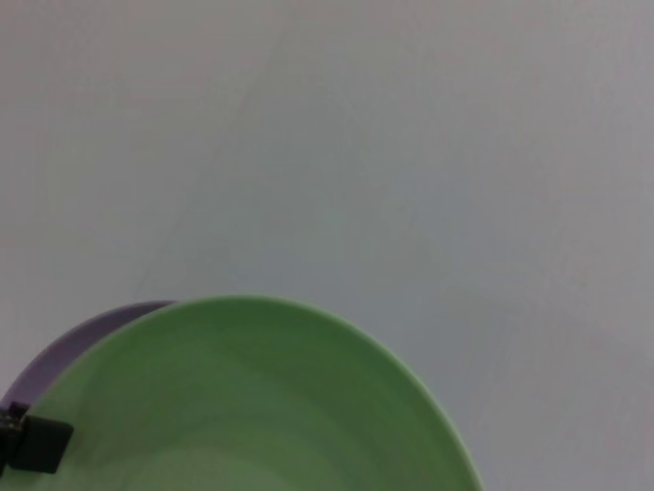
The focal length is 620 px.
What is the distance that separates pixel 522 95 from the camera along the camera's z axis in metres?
0.583

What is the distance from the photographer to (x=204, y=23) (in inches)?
24.78

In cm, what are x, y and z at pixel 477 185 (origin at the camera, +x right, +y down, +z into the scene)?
(13.2, -5.6, 57.0)

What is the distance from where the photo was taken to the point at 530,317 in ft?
1.770

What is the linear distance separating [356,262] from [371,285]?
0.085 ft

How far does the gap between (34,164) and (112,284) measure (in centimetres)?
14.7

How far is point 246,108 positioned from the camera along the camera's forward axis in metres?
0.608

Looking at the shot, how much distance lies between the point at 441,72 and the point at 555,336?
266 millimetres

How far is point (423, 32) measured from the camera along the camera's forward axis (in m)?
0.606

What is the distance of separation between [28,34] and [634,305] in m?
0.636

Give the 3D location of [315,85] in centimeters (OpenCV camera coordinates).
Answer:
(-1.8, -15.8, 60.7)

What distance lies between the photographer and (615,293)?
0.534 metres

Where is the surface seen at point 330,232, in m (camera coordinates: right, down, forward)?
(-0.003, -0.013, 0.575)

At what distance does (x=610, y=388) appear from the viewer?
1.695 feet

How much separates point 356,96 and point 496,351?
271 mm

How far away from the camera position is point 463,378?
53.5 cm

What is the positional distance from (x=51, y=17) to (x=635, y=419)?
66.5 cm

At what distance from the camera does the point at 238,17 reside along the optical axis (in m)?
0.628
